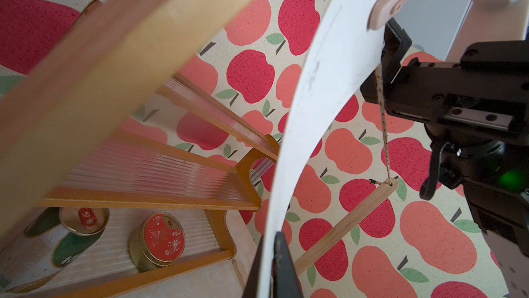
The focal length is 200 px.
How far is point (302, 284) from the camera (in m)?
0.710
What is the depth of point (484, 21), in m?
0.171
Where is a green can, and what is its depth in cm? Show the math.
Pixel: (64, 231)
Opposite edges: (31, 223), (66, 265)
Size in pixels = sqrt((66 - 31)**2 + (265 - 223)**2) = 55 px
True size ~ 6.0 cm
Distance from the camera = focal length * true size / size in pixels = 200 * 6.0 / 55 = 21.8 cm
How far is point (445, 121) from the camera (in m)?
0.154
